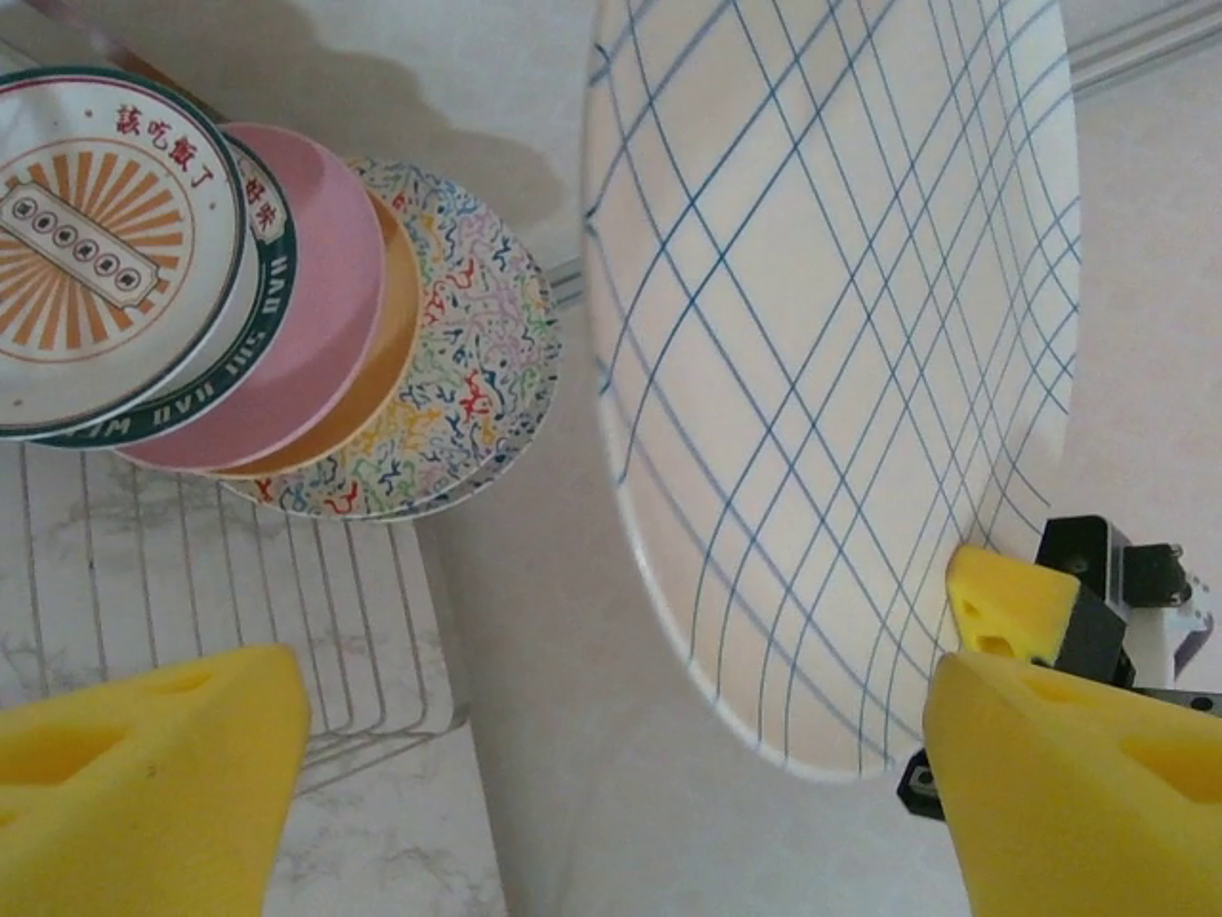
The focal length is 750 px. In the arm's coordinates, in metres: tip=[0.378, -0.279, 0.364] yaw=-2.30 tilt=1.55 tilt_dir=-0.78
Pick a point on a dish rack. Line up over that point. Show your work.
Dish rack: at (134, 568)
Where the gripper would land: left of the image
Error right in the image ≈ 0.076 m
Error up in the image ≈ 0.257 m
Image right, in the arm's axes = (cos(yaw), sin(yaw)) = (cos(-2.30), sin(-2.30)) = (-0.666, -0.746)
Image up, in the arm's axes = (-sin(yaw), cos(yaw)) = (0.746, -0.666)
Move = error right · image right + error up · image up = 0.076 · (-0.666, -0.746) + 0.257 · (0.746, -0.666) = (0.141, -0.228) m
Goal = tip + move = (0.378, -0.279) + (0.141, -0.228) = (0.519, -0.507) m
Distance to move = √(0.141² + (-0.228)²) = 0.268 m
Lined up already (within 0.02 m)? 0.268 ≥ 0.02, so no
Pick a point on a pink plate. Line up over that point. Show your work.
Pink plate: at (308, 371)
Where the gripper would land: left of the image
Error right in the image ≈ 0.017 m
Error up in the image ≈ 0.266 m
Image right, in the arm's axes = (cos(yaw), sin(yaw)) = (cos(-2.30), sin(-2.30)) = (-0.666, -0.746)
Image up, in the arm's axes = (-sin(yaw), cos(yaw)) = (0.746, -0.666)
Move = error right · image right + error up · image up = 0.017 · (-0.666, -0.746) + 0.266 · (0.746, -0.666) = (0.187, -0.190) m
Goal = tip + move = (0.378, -0.279) + (0.187, -0.190) = (0.565, -0.469) m
Distance to move = √(0.187² + (-0.190)²) = 0.267 m
Lined up already (within 0.02 m)? 0.267 ≥ 0.02, so no
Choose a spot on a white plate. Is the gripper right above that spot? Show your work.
White plate: at (121, 201)
Where the gripper would land: left of the image
Error right in the image ≈ -0.087 m (measured in the arm's xy plane; from this camera angle, the point appears right of the landing spot)
Error up in the image ≈ 0.286 m
Image right, in the arm's axes = (cos(yaw), sin(yaw)) = (cos(-2.30), sin(-2.30)) = (-0.666, -0.746)
Image up, in the arm's axes = (-sin(yaw), cos(yaw)) = (0.746, -0.666)
Move = error right · image right + error up · image up = -0.087 · (-0.666, -0.746) + 0.286 · (0.746, -0.666) = (0.271, -0.126) m
Goal = tip + move = (0.378, -0.279) + (0.271, -0.126) = (0.649, -0.405) m
Distance to move = √(0.271² + (-0.126)²) = 0.299 m
Lined up (within 0.02 m)? 0.299 ≥ 0.02, so no
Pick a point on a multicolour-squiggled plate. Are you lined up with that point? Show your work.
Multicolour-squiggled plate: at (482, 367)
Where the gripper would land: left of the image
Error right in the image ≈ 0.090 m
Error up in the image ≈ 0.375 m
Image right, in the arm's axes = (cos(yaw), sin(yaw)) = (cos(-2.30), sin(-2.30)) = (-0.666, -0.746)
Image up, in the arm's axes = (-sin(yaw), cos(yaw)) = (0.746, -0.666)
Move = error right · image right + error up · image up = 0.090 · (-0.666, -0.746) + 0.375 · (0.746, -0.666) = (0.220, -0.317) m
Goal = tip + move = (0.378, -0.279) + (0.220, -0.317) = (0.598, -0.596) m
Distance to move = √(0.220² + (-0.317)²) = 0.386 m
Lined up (within 0.02 m)? 0.386 ≥ 0.02, so no
